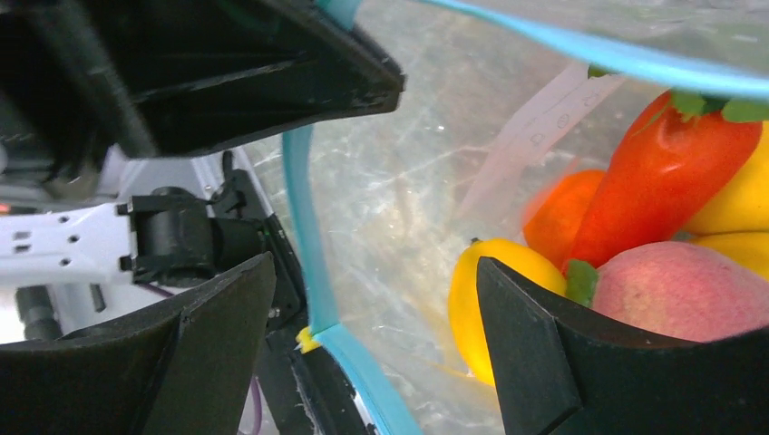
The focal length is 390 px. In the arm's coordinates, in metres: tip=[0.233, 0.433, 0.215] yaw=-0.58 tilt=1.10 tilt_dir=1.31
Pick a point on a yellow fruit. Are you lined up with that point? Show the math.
Yellow fruit: at (735, 212)
Going straight down, the gripper lands at: (513, 268)
Gap right in the picture ~ 0.126 m
Gap up in the picture ~ 0.024 m
Picture right, in the arm's axes = (cos(yaw), sin(yaw)) = (cos(-0.58), sin(-0.58)) = (0.836, -0.548)
Picture up, in the arm's axes = (-sin(yaw), cos(yaw)) = (0.548, 0.836)
Move = gap right * picture right + gap up * picture up = 0.126 * (0.836, -0.548) + 0.024 * (0.548, 0.836) = (0.118, -0.049) m
New position = tip + move = (0.233, 0.433) + (0.118, -0.049) = (0.351, 0.384) m
Length of the move = sqrt(0.118**2 + (-0.049)**2) = 0.128 m
Lined up (within 0.02 m)? 0.128 >= 0.02, so no
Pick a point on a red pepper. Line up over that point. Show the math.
Red pepper: at (655, 195)
Going straight down, the gripper lands at: (513, 268)
Gap right in the picture ~ 0.094 m
Gap up in the picture ~ 0.029 m
Picture right, in the arm's axes = (cos(yaw), sin(yaw)) = (cos(-0.58), sin(-0.58)) = (0.836, -0.548)
Picture up, in the arm's axes = (-sin(yaw), cos(yaw)) = (0.548, 0.836)
Move = gap right * picture right + gap up * picture up = 0.094 * (0.836, -0.548) + 0.029 * (0.548, 0.836) = (0.094, -0.027) m
New position = tip + move = (0.233, 0.433) + (0.094, -0.027) = (0.327, 0.406) m
Length of the move = sqrt(0.094**2 + (-0.027)**2) = 0.098 m
Lined up before moving (within 0.02 m)? 0.098 >= 0.02, so no
